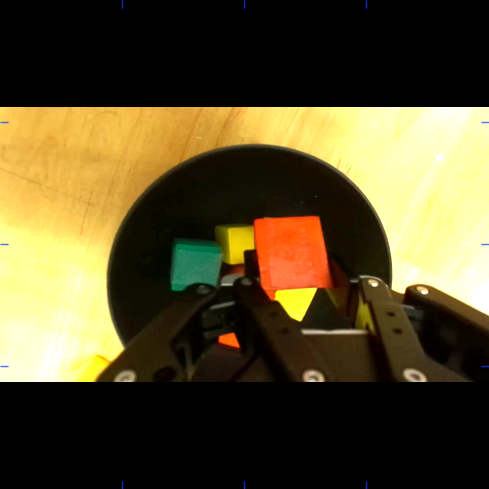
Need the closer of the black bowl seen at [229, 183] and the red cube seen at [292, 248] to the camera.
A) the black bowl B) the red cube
B
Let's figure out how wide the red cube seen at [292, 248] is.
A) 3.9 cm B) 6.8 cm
A
